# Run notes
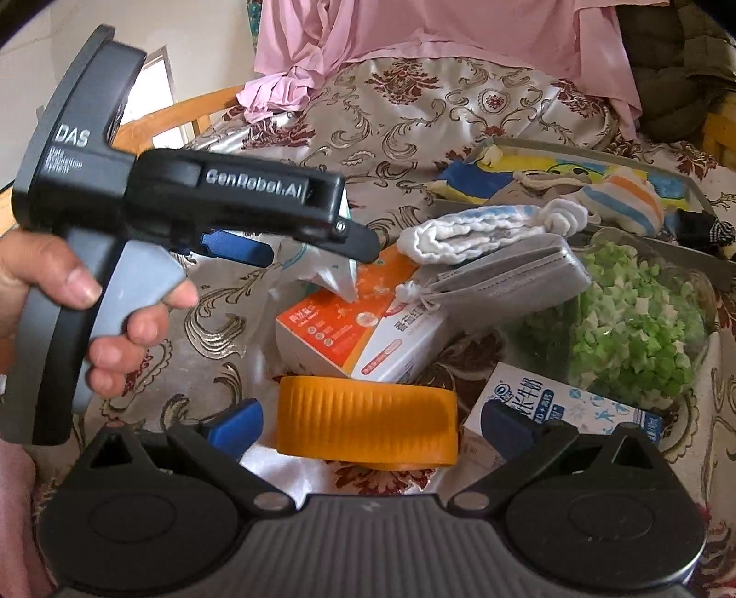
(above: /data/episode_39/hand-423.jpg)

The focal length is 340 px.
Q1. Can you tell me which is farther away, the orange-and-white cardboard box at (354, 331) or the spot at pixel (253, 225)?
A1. orange-and-white cardboard box at (354, 331)

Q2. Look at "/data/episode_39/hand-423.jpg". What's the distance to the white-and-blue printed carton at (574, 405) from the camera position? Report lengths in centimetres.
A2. 15.8

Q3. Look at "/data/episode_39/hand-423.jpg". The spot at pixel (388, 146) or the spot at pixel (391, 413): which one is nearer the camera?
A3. spot at pixel (391, 413)

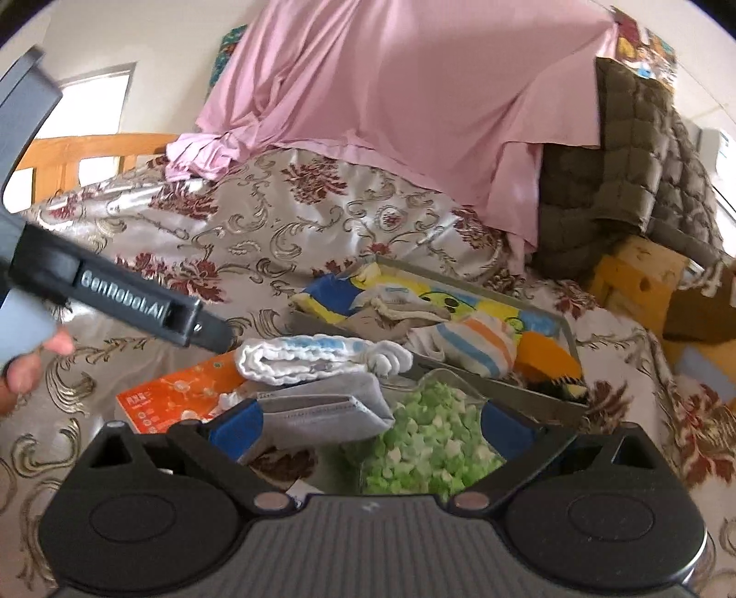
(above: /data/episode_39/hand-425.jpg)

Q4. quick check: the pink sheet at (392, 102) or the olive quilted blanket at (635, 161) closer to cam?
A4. olive quilted blanket

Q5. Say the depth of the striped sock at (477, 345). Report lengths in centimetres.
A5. 32.7

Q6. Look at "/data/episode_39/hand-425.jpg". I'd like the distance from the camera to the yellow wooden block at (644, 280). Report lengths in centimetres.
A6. 47.6

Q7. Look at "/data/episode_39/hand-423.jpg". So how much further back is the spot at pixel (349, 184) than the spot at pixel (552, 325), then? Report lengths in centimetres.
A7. 26.7

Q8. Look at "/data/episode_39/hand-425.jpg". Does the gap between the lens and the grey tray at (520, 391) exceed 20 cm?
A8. yes

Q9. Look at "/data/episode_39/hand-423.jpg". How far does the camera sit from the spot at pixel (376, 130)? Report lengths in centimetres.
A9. 52.1

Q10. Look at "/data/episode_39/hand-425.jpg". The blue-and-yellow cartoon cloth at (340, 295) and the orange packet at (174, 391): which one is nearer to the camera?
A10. orange packet

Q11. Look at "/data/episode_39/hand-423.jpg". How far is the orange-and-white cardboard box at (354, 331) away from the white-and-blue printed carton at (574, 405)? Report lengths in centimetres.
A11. 13.3

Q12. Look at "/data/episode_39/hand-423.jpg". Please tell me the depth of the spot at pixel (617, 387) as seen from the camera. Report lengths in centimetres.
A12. 16.5

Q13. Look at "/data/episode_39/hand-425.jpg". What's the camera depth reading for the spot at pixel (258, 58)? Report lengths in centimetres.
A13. 87.8

